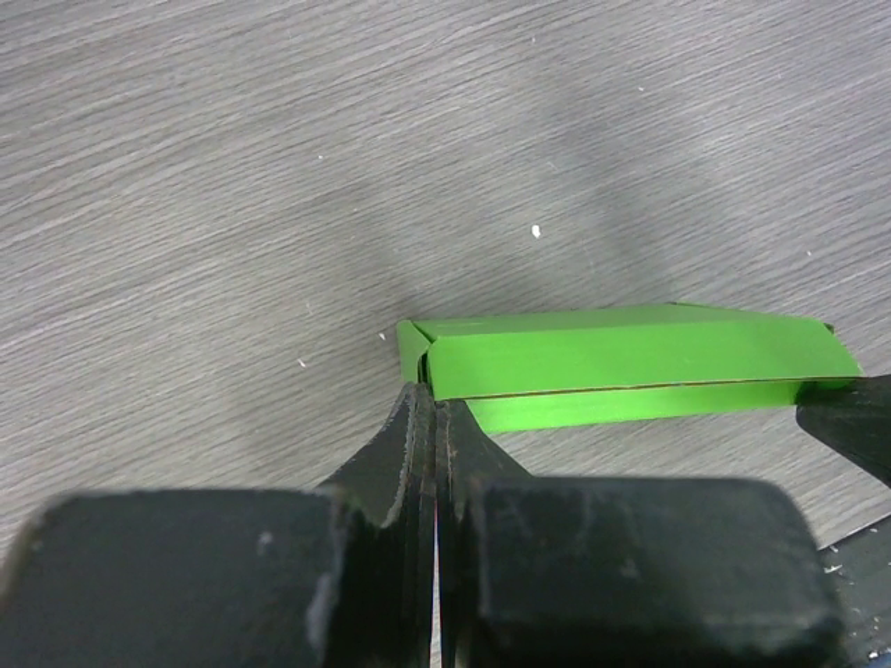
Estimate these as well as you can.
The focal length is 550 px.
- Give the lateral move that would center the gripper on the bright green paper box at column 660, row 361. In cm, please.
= right 6.2
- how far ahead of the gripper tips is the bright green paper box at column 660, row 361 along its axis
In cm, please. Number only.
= 0.8
